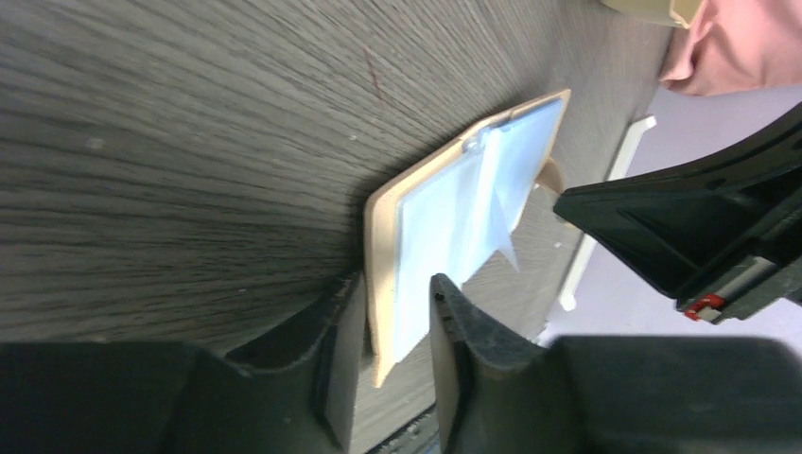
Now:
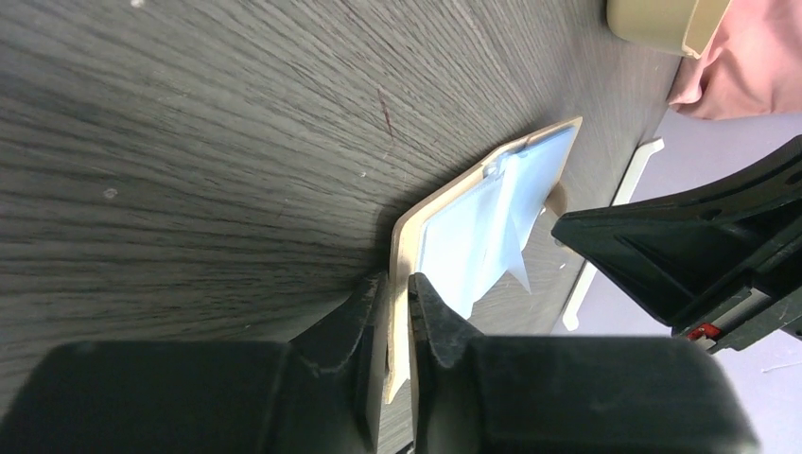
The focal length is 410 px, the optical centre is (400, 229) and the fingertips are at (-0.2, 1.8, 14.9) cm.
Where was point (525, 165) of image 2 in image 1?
[508, 139]
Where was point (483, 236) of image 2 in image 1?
[467, 215]
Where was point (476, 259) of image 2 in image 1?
[460, 238]
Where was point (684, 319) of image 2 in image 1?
[688, 290]
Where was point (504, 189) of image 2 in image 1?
[485, 165]
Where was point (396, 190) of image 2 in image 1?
[387, 156]
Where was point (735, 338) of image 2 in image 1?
[739, 307]
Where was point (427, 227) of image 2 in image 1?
[403, 205]
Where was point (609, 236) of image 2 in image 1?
[611, 211]
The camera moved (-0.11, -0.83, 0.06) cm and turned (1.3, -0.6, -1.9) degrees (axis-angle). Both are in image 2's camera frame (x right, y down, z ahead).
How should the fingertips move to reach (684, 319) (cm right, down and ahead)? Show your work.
In image 1: (688, 290)
Lens distortion: small
With the camera's turn undone = (688, 290) rotated by (-1.3, 0.6, 1.9) degrees = (693, 310)
Parallax in x = 693 − 684 = 9 px, too small to triangulate
Depth by eye ≈ 21.1 cm
Right of the camera ≈ 14.8 cm
Down from the camera ≈ 4.7 cm
Offset = (right, down, depth) − fingertips = (14.8, 4.7, 21.1) − (-0.2, 1.8, 14.9) = (15.0, 2.9, 6.2) cm
Is that point where the fingertips would close? no
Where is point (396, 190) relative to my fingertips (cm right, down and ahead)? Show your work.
In image 1: (387, 156)
Lens distortion: small
With the camera's turn undone = (387, 156) rotated by (-1.3, 0.6, 1.9) degrees = (394, 165)
Parallax in y = 165 − 190 = -25 px
Pixels from centre = 165 − 229 = -64 px
Depth = (focal length × move down − pixels from centre × move ahead) ÷ parallax = (410 × (-0.83) − (-64) × 0.06) ÷ (-25) = (-340.3 − (-3.84)) ÷ (-25) = -336.46 ÷ (-25) = 13.5 cm
Right of the camera = (x − centre x) × depth ÷ focal length = (396 − 400) × 13.5 ÷ 410 = -0.1 cm
Down from the camera = (y − centre y) × depth ÷ focal length = (190 − 229) × 13.5 ÷ 410 = -1.3 cm
Offset = (right, down, depth) − fingertips = (-0.1, -1.3, 13.5) − (-0.2, 1.8, 14.9) = (0.1, -3.1, -1.4) cm
Is that point where the fingertips would close? no
